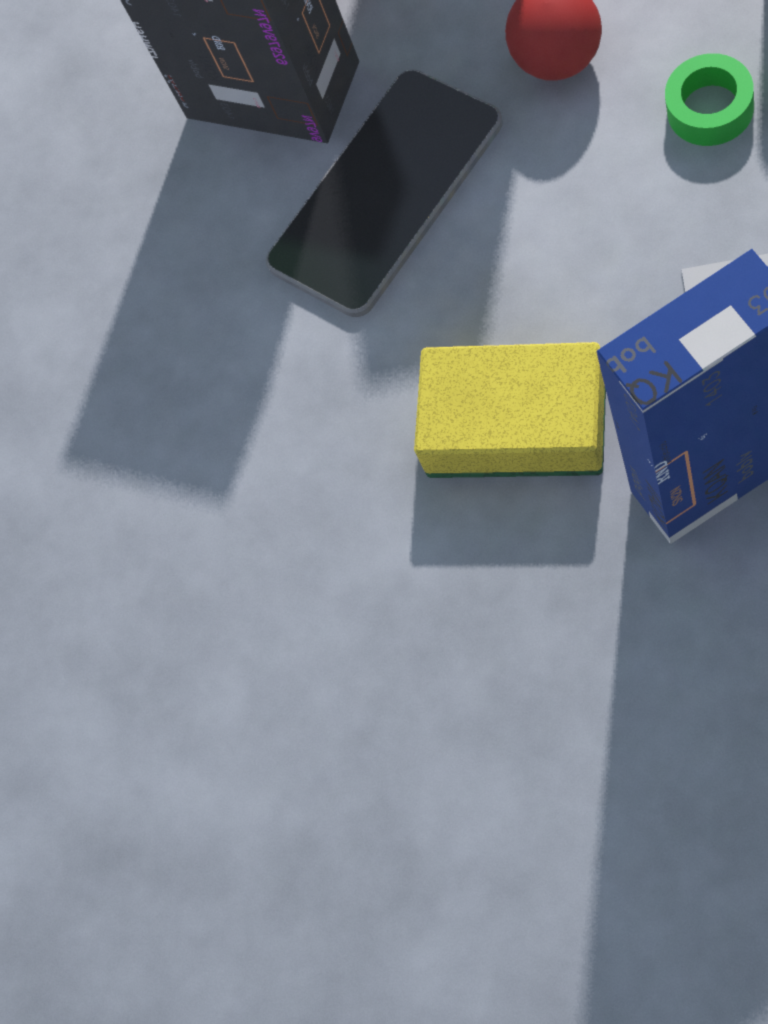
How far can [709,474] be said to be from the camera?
2.995 feet

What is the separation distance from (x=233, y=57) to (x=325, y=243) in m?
0.119

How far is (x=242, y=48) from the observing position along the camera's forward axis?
3.382 ft

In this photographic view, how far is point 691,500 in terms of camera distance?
928mm

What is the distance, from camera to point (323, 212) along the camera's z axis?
1.078 m

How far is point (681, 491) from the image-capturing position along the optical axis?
0.911 metres

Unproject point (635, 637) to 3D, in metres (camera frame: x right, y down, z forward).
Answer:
(0.132, 0.066, 0.950)

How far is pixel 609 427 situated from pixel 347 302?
17.3 cm

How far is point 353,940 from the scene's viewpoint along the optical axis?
0.924 m

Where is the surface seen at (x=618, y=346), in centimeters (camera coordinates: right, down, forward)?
(10.6, -7.5, 82.1)

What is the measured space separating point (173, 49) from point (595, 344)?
30.9cm

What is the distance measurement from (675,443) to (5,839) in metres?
0.423

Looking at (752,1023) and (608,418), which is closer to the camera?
(752,1023)

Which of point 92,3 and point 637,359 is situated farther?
point 92,3

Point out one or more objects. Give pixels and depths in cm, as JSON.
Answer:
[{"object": "sponge", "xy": [511, 411], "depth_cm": 97.2}, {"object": "phone", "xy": [384, 192], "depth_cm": 107.4}]

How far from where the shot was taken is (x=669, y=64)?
3.519 feet

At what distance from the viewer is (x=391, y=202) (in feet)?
3.510
